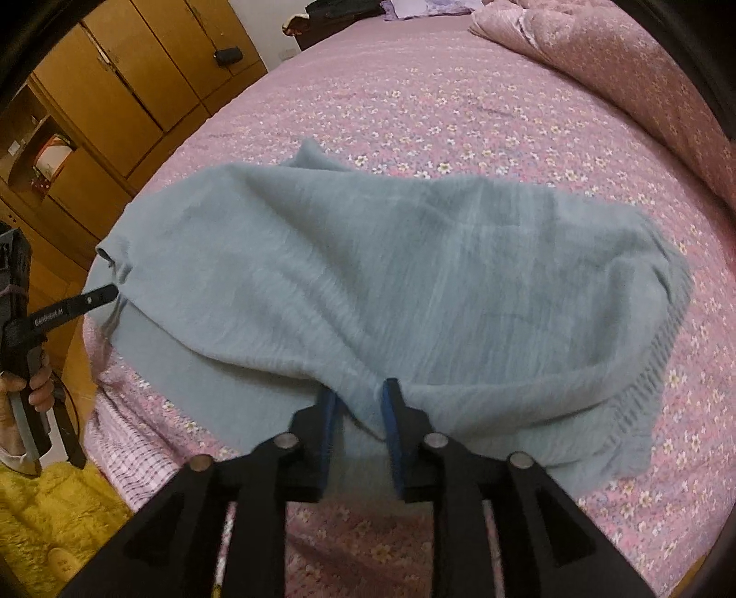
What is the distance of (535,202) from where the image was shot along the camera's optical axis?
0.430 feet

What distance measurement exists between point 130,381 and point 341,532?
0.21 metres

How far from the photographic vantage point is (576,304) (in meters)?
0.10

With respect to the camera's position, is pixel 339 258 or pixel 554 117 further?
pixel 554 117

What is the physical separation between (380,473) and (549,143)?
272mm

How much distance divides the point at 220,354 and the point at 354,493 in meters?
0.11

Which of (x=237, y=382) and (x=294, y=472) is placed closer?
(x=294, y=472)

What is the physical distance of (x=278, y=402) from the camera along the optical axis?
13.6 centimetres

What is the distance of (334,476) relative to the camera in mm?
112

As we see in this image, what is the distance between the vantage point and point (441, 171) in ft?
0.58

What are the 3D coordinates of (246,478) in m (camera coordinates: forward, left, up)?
(0.064, 0.031, -0.046)

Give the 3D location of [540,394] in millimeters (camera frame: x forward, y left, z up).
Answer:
(95, -76, -34)

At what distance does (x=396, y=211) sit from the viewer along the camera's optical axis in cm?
14.0

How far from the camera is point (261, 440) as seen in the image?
0.13 metres

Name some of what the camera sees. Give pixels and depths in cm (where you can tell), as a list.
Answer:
- grey-blue pants (368, 285): 13.7 cm
- pink floral bed cover (460, 115): 20.6 cm
- yellow shaggy rug (42, 502)

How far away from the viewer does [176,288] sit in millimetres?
187

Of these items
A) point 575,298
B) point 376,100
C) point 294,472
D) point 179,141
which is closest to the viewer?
point 294,472
